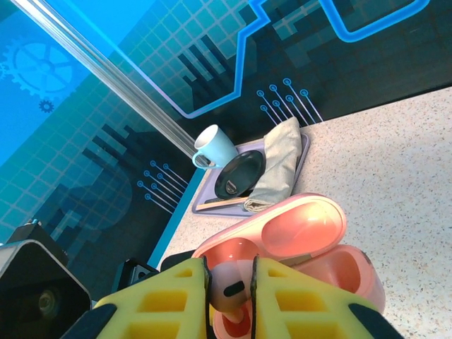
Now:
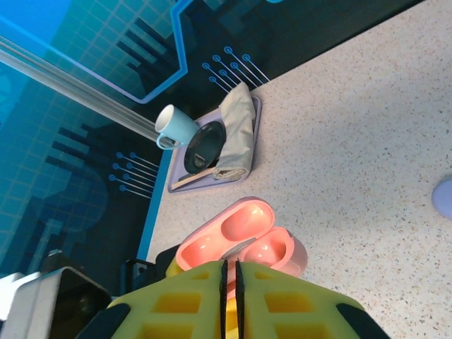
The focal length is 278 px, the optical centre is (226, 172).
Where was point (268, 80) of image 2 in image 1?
[321, 120]
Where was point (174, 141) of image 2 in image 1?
[209, 162]
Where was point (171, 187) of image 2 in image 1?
[196, 208]
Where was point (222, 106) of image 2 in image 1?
[268, 137]
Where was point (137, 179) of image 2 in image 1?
[163, 191]
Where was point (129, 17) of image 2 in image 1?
[197, 32]
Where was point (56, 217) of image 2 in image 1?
[76, 209]
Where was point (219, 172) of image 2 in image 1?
[250, 204]
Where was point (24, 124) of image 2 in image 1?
[73, 114]
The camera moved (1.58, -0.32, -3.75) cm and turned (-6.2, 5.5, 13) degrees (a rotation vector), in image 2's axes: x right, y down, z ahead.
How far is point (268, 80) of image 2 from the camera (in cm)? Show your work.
Same point in image 1: (321, 120)
Lens distortion: small
With the camera's turn undone = (321, 120) rotated by (6.2, -5.5, -13) degrees = (277, 73)
Shift in x = 277 - 268 = 9 px, too small to triangulate
Depth ≈ 66.0 cm
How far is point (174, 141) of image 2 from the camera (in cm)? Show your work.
Same point in image 1: (209, 162)
Lens distortion: small
With the camera's turn undone = (209, 162) rotated by (6.2, -5.5, -13) degrees = (177, 139)
Shift in x = 177 - 174 = 3 px, too small to triangulate
Depth ≈ 80.7 cm
